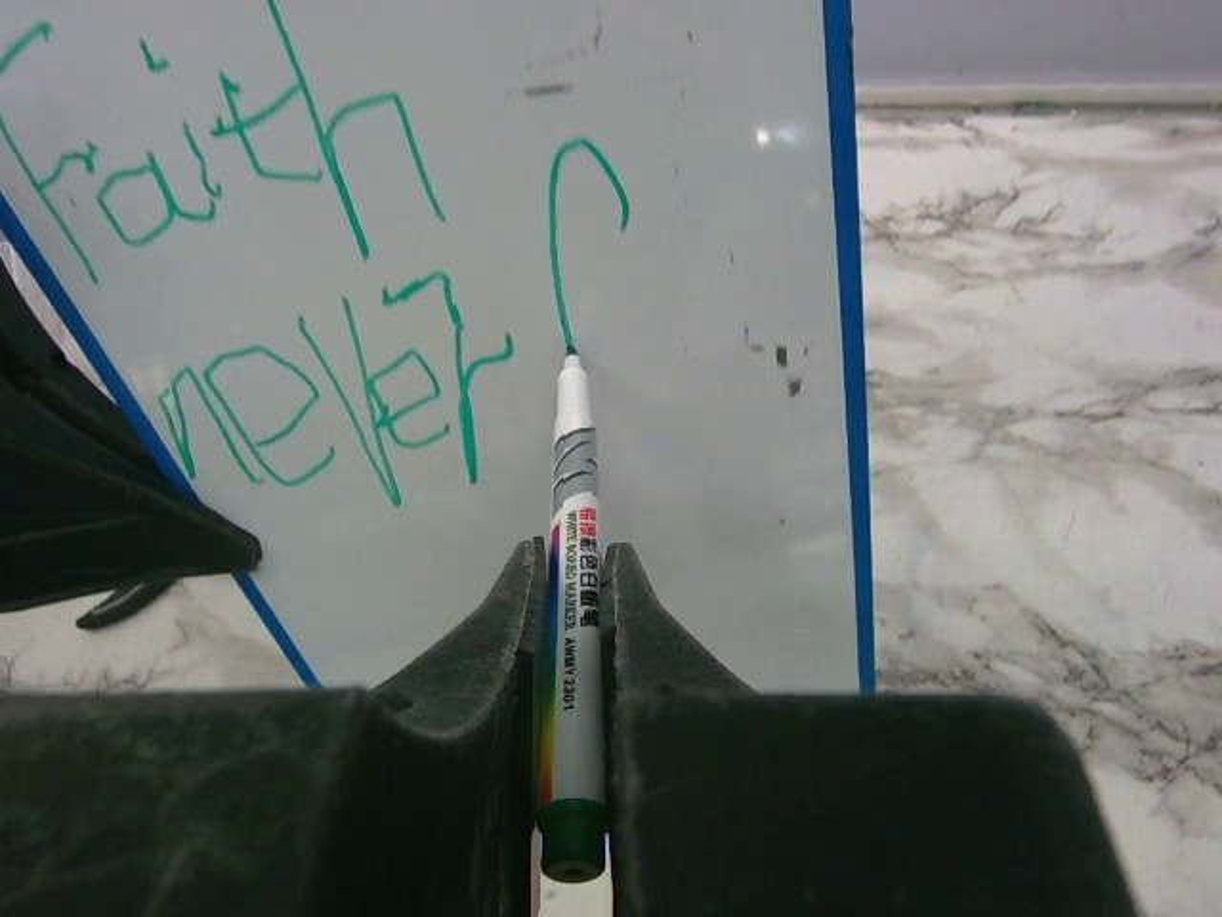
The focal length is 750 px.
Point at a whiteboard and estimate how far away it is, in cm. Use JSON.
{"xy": [316, 228], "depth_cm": 18.5}
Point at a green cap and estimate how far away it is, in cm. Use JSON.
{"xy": [569, 822], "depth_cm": 8.9}
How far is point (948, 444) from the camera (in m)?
0.365
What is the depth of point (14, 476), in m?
0.206
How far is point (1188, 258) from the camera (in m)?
0.390
